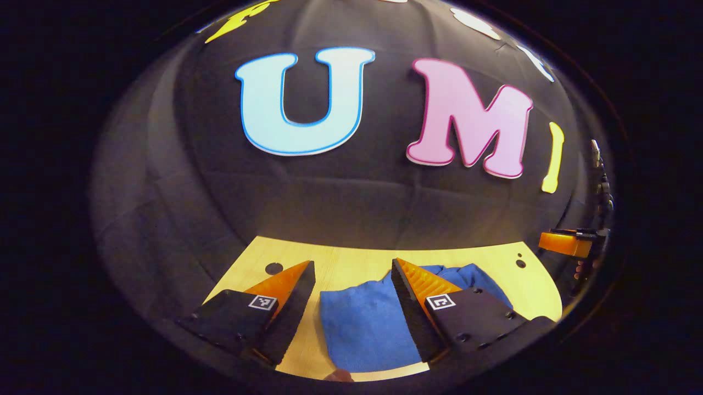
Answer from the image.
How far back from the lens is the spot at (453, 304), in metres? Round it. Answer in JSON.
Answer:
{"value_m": 0.07}
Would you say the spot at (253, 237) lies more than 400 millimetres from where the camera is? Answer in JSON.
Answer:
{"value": true}
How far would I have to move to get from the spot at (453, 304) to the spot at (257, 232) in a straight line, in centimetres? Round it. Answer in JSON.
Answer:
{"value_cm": 66}
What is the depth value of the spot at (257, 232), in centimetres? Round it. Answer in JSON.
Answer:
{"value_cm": 58}
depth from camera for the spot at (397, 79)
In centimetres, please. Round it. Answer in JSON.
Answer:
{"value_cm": 28}
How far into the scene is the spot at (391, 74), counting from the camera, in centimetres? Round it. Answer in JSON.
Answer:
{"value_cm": 28}
